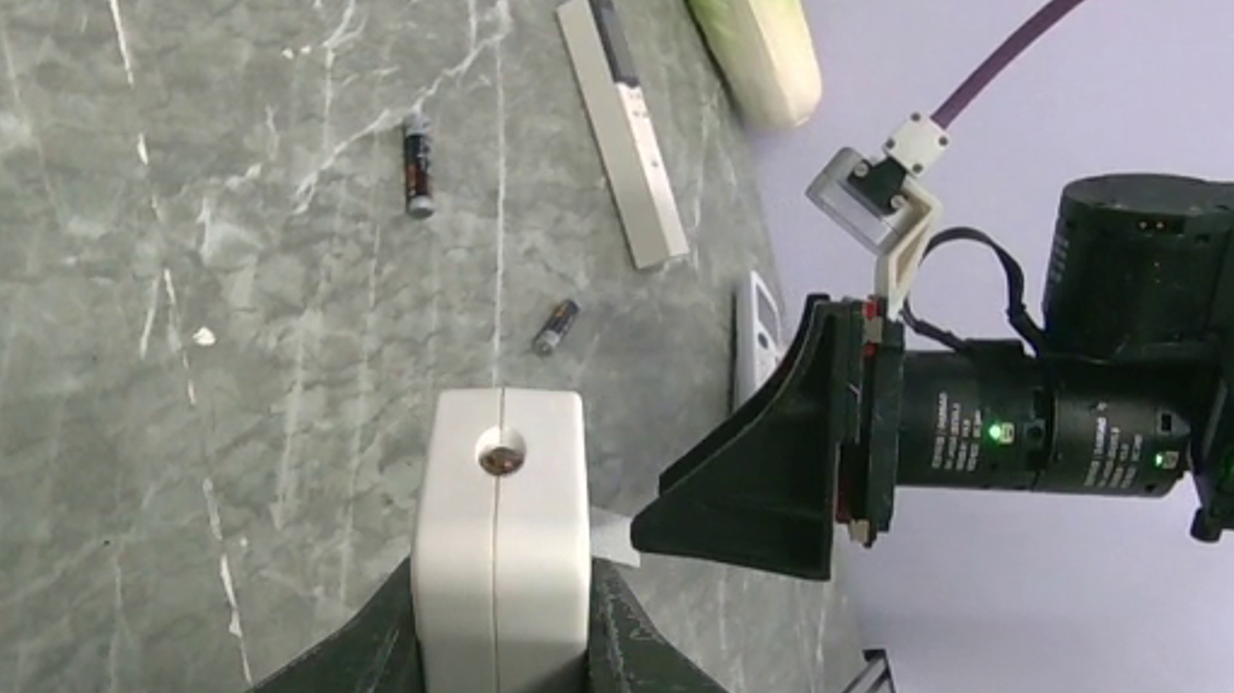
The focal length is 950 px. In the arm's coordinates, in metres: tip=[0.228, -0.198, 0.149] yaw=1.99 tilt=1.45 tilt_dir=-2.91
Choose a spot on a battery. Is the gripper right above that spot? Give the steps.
Battery: pixel (566, 312)
Going straight down, the gripper lands at: (36, 678)
Error right in the picture ≈ 0.196 m
Error up in the picture ≈ 0.216 m
Picture right, in the arm's axes = (cos(yaw), sin(yaw)) = (cos(1.99), sin(1.99)) = (-0.407, 0.913)
Picture up, in the arm's axes = (-sin(yaw), cos(yaw)) = (-0.913, -0.407)
Move = error right × picture right + error up × picture up = 0.196 × (-0.407, 0.913) + 0.216 × (-0.913, -0.407) = (-0.277, 0.091) m
New position = tip + move = (0.228, -0.198) + (-0.277, 0.091) = (-0.049, -0.107) m
Distance to move = √((-0.277)² + 0.091²) = 0.292 m
Lined up (within 0.02 m)? 0.292 ≥ 0.02, so no
